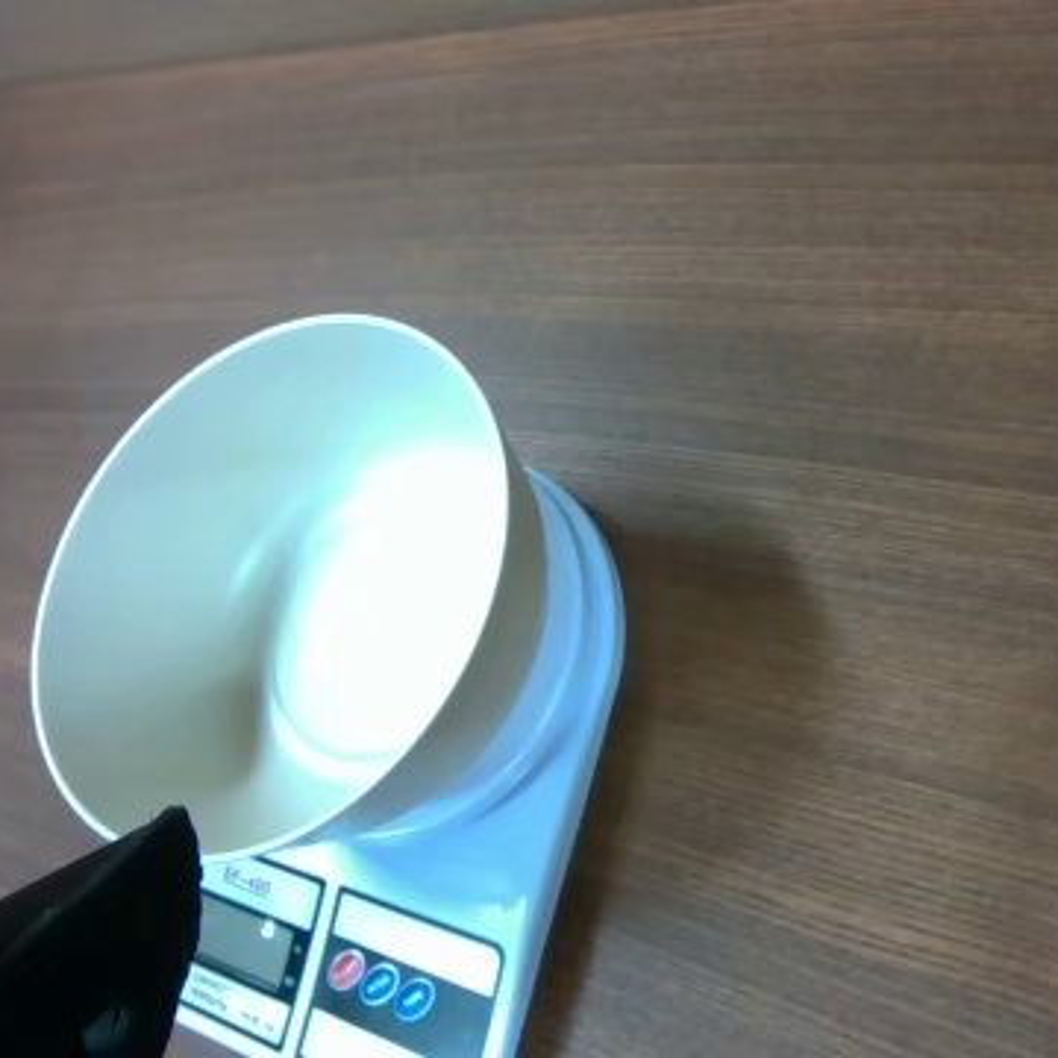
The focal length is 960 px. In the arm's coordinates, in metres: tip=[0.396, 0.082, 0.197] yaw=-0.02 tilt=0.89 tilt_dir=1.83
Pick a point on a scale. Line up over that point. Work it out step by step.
Scale: at (368, 950)
Spot straight below the gripper: (894, 923)
Error right in the image: about -0.166 m
Error up in the image: about -0.009 m
Image right, in the arm's axes = (cos(yaw), sin(yaw)) = (cos(-0.02), sin(-0.02)) = (1.000, -0.020)
Image up, in the arm's axes = (-sin(yaw), cos(yaw)) = (0.020, 1.000)
Move = error right * image right + error up * image up = -0.166 * (1.000, -0.020) + (-0.009) * (0.020, 1.000) = (-0.166, -0.006) m
New position = tip + move = (0.396, 0.082) + (-0.166, -0.006) = (0.230, 0.076) m
Distance to move = sqrt((-0.166)^2 + (-0.006)^2) = 0.166 m
Already lined up (within 0.02 m)? 0.166 >= 0.02, so no
